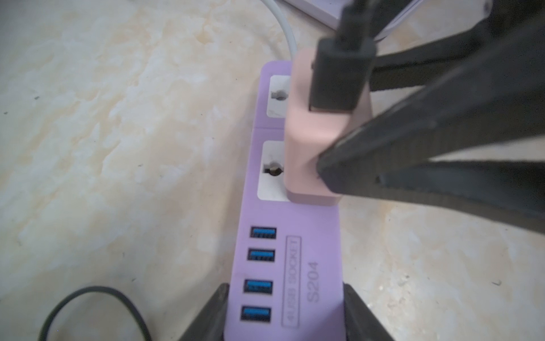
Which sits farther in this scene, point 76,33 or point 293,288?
point 76,33

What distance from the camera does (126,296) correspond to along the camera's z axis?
0.098 m

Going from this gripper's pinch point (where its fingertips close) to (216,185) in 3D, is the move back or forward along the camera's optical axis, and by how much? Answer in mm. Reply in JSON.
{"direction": "forward", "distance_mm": 27}

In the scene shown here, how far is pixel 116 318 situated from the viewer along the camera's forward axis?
3.70 inches

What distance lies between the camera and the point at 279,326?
6.8 centimetres

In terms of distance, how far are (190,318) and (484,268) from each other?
162mm

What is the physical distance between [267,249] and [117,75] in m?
0.182

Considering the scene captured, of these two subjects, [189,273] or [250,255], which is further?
[189,273]

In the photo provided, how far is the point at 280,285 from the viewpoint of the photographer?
0.239ft

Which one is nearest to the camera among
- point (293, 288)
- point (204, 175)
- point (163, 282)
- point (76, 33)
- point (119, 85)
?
point (293, 288)

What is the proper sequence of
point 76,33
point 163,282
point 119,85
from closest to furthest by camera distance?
1. point 163,282
2. point 119,85
3. point 76,33

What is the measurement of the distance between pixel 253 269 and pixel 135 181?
99 millimetres

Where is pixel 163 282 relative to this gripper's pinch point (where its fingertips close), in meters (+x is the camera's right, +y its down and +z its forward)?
(-0.059, 0.003, 0.005)

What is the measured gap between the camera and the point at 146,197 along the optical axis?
119 mm

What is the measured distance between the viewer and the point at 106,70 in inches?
6.23

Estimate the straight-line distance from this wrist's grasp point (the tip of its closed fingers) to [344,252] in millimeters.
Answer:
42

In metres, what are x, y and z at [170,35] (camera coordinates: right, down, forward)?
(-0.097, -0.119, 0.176)

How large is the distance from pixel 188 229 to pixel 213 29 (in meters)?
0.172

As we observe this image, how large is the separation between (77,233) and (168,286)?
0.064 metres

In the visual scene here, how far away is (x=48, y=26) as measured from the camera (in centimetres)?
17.8

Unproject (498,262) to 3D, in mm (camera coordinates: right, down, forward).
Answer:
(128, 47, 109)

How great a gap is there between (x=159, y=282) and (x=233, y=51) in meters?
0.171

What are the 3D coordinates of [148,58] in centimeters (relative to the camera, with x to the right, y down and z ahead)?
(-10.9, -9.3, 16.4)

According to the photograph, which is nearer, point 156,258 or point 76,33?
point 156,258

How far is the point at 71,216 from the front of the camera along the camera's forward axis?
0.114m

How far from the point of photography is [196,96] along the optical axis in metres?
0.149

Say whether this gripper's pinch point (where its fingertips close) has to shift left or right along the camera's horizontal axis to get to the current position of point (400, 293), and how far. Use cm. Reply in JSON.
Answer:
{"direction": "right", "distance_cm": 6.7}
